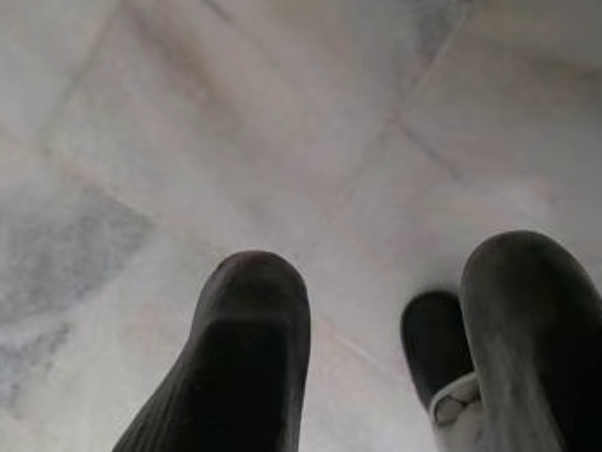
- I'd like the distance from the camera to point (88, 352).
[A] 44.1 centimetres
[B] 69.0 centimetres
- B
- How far is point (597, 94) from me, looking through this camera?
[A] 95.3 centimetres
[B] 60.5 centimetres
[C] 150.3 centimetres
- B
- In this photo, does point (287, 149) lie less than 27 centimetres from the point the shot was taken from?
[A] No
[B] Yes
- A
- Q: distance between point (230, 31) and point (287, 149)?
[A] 19.1 centimetres
[B] 29.8 centimetres
[C] 12.2 centimetres
- C
- how far away is point (100, 202) from the camera in this shot
[A] 68.3 centimetres
[B] 36.0 centimetres
[C] 19.0 centimetres
[D] 129.6 centimetres
- A
- I'd like to know the distance between point (88, 352) and point (597, 94).
[A] 53.7 centimetres
[B] 27.4 centimetres
[C] 105.4 centimetres
- A
